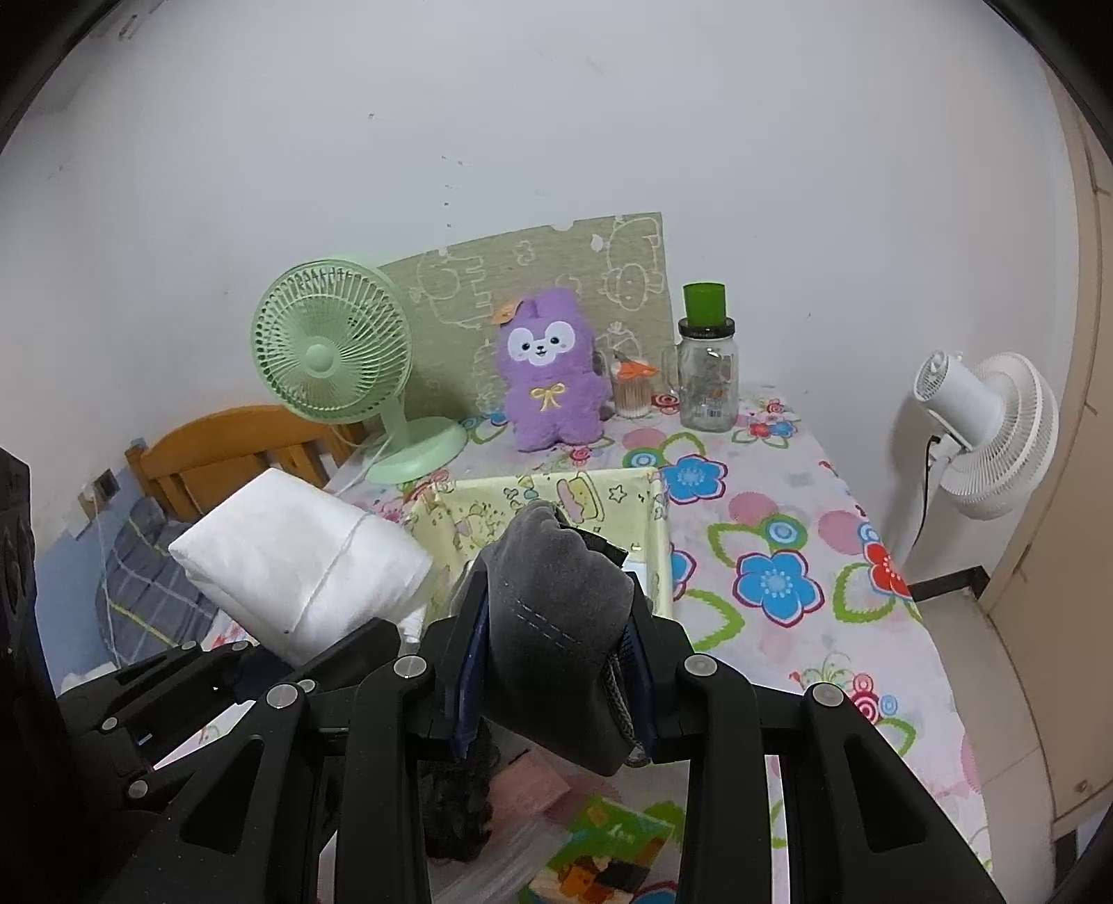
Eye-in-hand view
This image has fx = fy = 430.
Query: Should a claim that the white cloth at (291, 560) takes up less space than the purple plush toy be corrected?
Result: no
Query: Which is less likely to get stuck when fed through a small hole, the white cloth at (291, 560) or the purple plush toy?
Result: the white cloth
